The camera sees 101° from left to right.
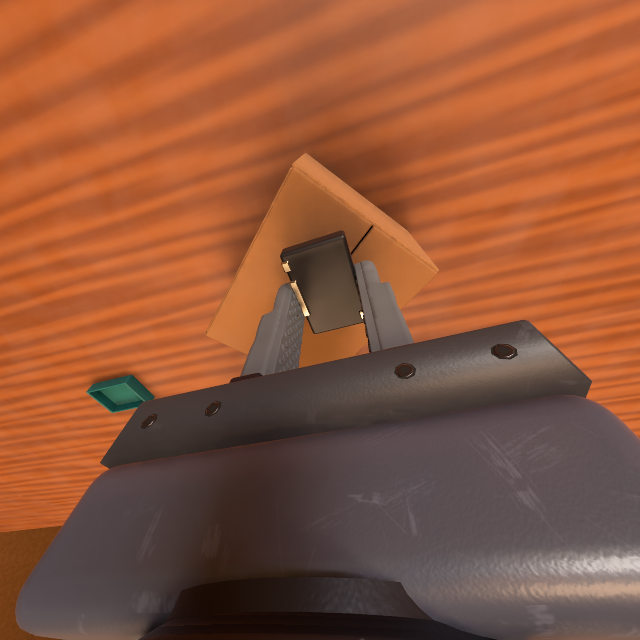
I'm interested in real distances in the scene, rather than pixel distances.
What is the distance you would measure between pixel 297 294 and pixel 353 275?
3.2cm

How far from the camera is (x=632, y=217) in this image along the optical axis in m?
0.228

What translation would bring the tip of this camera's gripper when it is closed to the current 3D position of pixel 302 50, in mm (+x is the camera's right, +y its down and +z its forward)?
(-17, -158, 19)

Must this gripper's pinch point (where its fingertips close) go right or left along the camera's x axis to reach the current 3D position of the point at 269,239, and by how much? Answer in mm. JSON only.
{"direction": "left", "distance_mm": 36}

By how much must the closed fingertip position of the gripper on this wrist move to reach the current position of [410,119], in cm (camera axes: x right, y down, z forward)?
(6.1, -12.8, 3.8)

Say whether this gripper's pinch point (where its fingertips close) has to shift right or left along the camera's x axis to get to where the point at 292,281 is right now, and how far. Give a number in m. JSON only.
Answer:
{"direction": "left", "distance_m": 0.020}

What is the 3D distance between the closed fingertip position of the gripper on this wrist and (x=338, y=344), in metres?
0.064

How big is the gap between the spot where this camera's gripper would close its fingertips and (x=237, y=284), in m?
0.065

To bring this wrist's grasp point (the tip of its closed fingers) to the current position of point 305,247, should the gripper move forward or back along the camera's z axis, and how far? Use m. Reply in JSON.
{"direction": "back", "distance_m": 0.023}

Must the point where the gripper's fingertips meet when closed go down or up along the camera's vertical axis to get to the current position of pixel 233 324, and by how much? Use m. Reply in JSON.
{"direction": "down", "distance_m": 0.023}

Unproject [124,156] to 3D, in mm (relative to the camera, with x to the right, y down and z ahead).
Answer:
(-157, -131, 212)

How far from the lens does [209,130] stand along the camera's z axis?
0.657 feet

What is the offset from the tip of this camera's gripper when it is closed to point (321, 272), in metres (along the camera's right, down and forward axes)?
(-0.004, -0.006, -0.016)

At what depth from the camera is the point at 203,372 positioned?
0.355 meters

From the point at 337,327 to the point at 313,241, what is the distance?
0.053 metres

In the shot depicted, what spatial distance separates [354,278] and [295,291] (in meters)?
0.033

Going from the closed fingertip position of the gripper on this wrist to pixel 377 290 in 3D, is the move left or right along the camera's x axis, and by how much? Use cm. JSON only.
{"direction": "right", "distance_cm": 2.0}

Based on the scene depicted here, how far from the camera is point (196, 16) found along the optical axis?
6.54 inches

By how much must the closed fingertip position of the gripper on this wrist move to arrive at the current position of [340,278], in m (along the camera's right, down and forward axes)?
(0.006, -0.003, -0.014)

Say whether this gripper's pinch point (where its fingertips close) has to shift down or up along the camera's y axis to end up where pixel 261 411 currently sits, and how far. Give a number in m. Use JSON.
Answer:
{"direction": "down", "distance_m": 0.042}
